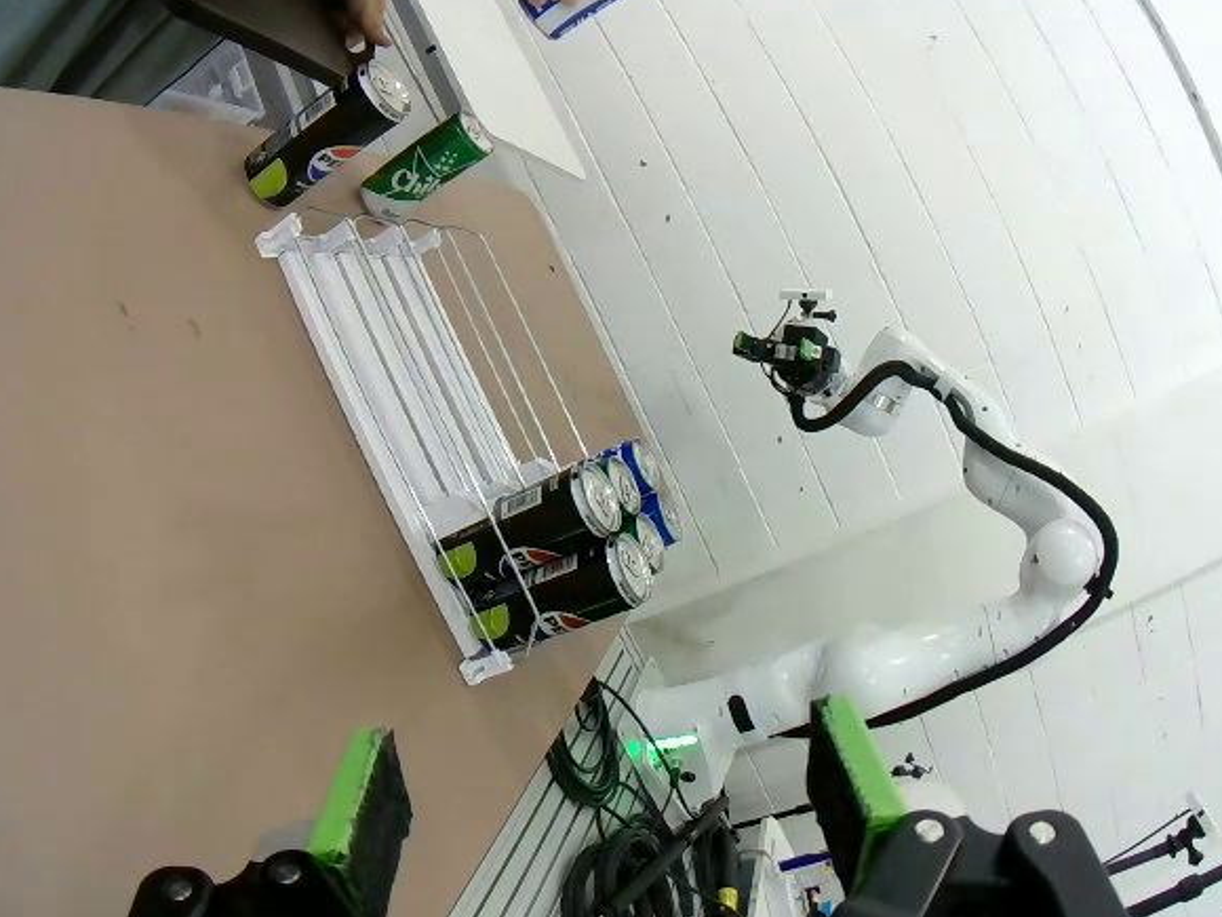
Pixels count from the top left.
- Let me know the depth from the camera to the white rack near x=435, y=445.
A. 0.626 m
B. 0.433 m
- A.
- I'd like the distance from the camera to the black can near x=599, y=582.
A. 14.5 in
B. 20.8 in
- B.
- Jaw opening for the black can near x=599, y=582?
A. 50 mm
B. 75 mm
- A.
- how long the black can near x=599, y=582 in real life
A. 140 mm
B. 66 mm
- A.
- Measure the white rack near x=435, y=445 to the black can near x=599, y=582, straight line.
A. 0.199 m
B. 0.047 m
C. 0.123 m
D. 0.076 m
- A.
